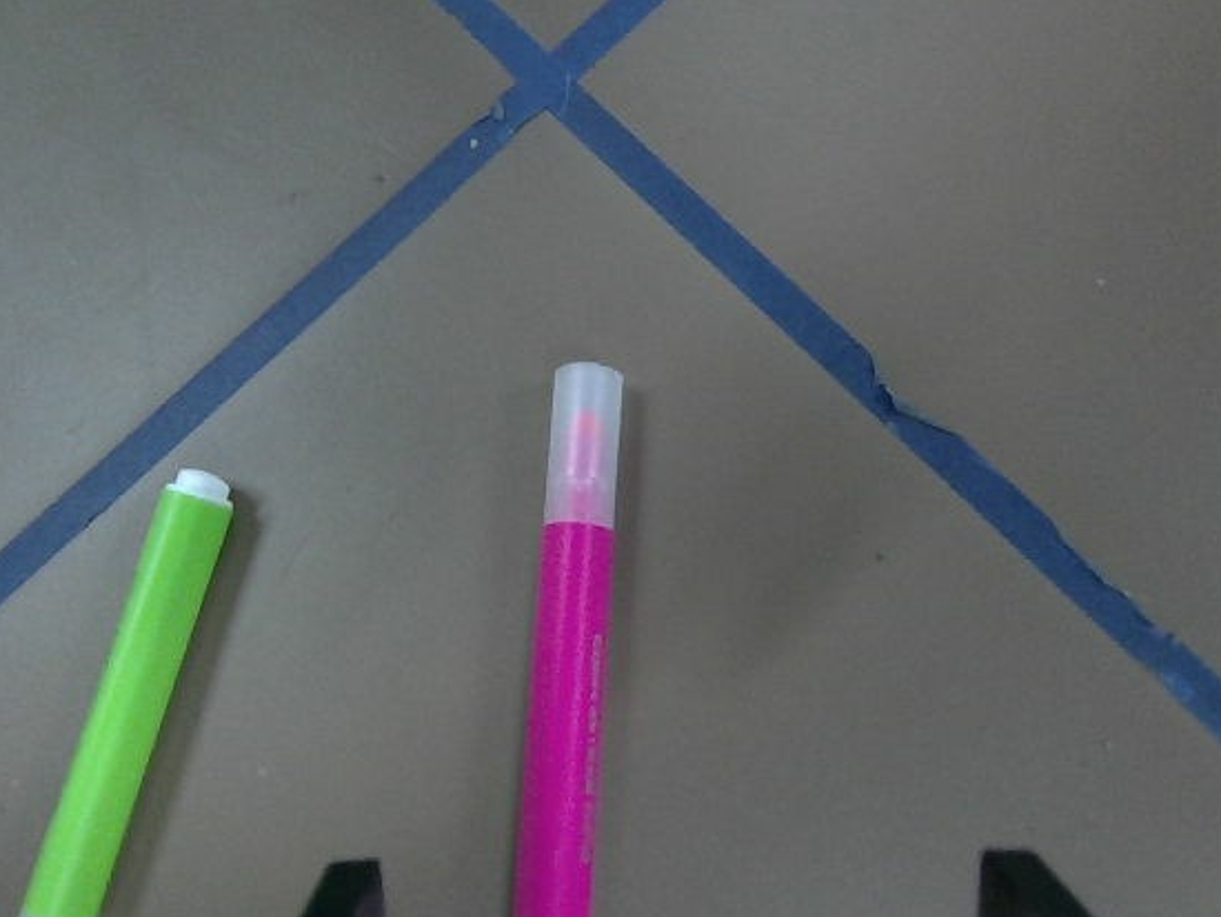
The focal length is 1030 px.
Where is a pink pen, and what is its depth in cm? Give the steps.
Pixel: (578, 536)
Edge pixels: (531, 686), (602, 690)
Apparent span = sqrt((602 - 531)^2 + (690 - 686)^2) = 71 px
Physical span: about 1.5 cm
Distance = focal length * physical span / apparent span = 1030 * 1.5 / 71 = 21.8 cm
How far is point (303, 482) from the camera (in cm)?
23.6
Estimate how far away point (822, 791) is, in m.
0.216
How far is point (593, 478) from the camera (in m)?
0.218
